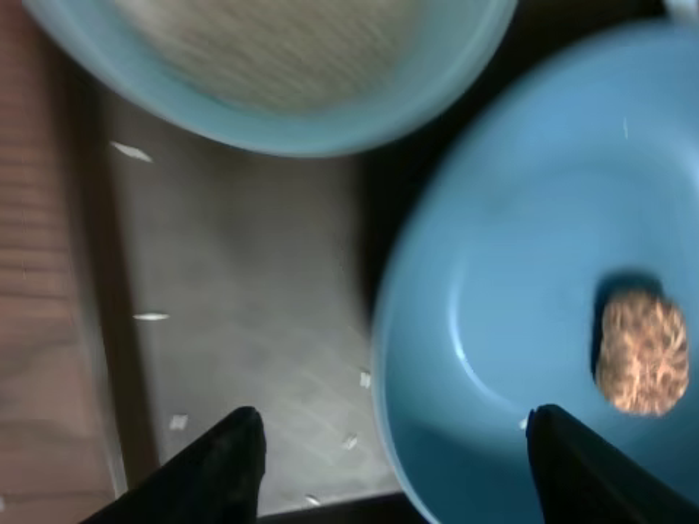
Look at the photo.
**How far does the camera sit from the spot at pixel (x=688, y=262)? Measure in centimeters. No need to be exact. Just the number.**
20

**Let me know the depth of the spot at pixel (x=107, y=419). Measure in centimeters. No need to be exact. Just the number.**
18

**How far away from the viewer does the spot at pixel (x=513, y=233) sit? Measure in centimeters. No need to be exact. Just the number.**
18

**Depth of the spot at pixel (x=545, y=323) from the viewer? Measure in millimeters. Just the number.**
194

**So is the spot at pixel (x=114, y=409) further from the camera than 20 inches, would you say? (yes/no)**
No.

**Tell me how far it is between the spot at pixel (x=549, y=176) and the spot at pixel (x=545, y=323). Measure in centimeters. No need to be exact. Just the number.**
6

